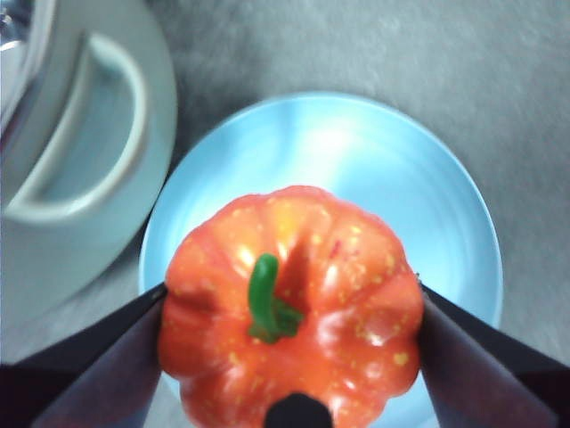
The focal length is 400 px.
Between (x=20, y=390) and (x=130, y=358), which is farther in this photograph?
(x=130, y=358)

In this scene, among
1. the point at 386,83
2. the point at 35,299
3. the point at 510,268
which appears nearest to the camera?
the point at 35,299

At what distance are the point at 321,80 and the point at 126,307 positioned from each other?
0.684ft

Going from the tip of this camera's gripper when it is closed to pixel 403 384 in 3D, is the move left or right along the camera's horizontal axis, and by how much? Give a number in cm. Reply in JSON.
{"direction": "right", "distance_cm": 2.8}

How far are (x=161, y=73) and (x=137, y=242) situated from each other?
110 millimetres

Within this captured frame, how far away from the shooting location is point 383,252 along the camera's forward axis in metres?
0.100

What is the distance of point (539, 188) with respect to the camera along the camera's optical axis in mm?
248

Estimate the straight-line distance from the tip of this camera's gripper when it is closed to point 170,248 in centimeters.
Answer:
13.5

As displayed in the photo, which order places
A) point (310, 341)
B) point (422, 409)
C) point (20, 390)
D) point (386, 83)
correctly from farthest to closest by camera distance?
point (386, 83) > point (422, 409) > point (310, 341) > point (20, 390)

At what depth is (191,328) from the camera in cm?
10.0

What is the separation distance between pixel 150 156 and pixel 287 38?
0.133 meters

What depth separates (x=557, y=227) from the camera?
0.800 ft

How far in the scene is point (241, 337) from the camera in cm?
9.7

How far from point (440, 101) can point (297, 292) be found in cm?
21.1

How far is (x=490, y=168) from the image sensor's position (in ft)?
0.826

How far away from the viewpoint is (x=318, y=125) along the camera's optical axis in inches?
9.86

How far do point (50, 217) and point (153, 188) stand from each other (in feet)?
0.271

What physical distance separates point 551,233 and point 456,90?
0.106m

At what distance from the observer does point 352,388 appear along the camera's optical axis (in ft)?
0.315

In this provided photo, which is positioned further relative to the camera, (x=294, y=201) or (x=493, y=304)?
(x=493, y=304)

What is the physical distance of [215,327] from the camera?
98 mm

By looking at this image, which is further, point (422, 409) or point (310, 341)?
point (422, 409)

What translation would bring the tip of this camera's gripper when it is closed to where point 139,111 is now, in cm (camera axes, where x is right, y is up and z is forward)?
(-5.4, 6.1, 0.8)

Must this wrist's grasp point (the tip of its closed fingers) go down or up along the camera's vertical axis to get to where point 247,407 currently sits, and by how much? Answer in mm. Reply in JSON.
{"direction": "down", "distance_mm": 19}

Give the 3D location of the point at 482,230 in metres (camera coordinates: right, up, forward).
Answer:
(0.107, -0.010, 0.226)

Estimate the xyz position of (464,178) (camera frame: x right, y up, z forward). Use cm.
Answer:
(9.7, 1.9, 22.7)

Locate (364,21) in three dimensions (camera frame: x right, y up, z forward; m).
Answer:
(0.049, 0.130, 0.274)
